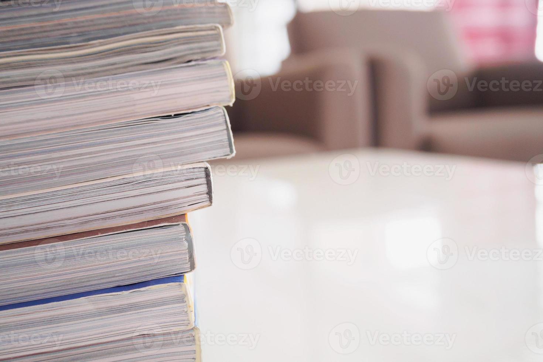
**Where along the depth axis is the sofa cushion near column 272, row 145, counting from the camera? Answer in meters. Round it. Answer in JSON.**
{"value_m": 2.82}

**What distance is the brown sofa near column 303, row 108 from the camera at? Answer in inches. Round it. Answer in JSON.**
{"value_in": 119}

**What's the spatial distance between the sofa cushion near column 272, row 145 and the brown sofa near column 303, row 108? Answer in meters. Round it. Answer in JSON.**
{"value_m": 0.29}

